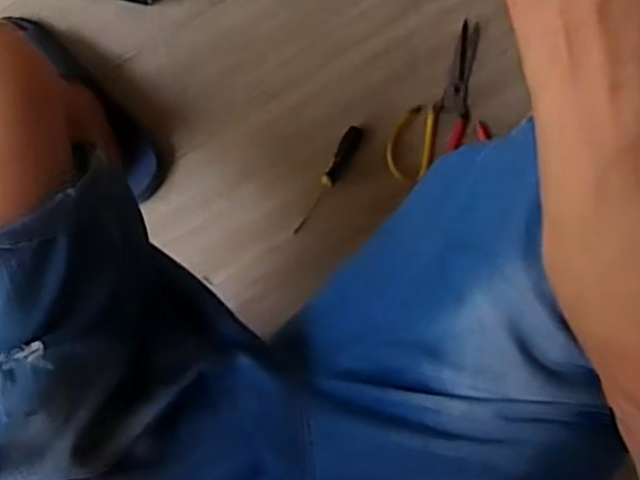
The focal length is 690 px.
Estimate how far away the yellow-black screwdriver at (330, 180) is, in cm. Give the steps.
Edges: (355, 125), (300, 232)
True span across the line of sight ≈ 15.0 cm
Apparent span = √((355 - 300)² + (232 - 125)²) = 120 px
Distance from the camera = focal length · true span / apparent span = 690 · 15.0 / 120 = 86.2 cm
